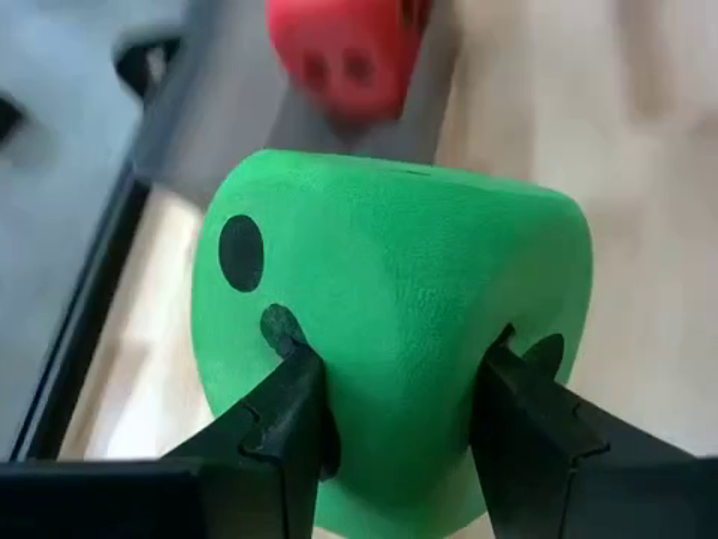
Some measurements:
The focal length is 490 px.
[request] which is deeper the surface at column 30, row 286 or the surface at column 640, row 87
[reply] surface at column 30, row 286
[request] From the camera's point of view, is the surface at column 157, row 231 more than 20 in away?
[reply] no
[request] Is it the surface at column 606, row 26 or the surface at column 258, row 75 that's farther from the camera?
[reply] surface at column 258, row 75
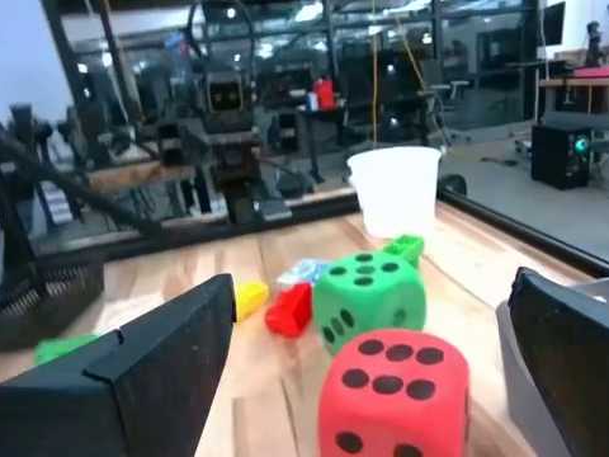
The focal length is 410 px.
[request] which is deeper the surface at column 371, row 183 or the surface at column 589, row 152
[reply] surface at column 589, row 152
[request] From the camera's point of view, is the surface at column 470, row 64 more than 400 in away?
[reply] no
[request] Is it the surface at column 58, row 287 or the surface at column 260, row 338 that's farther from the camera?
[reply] surface at column 58, row 287
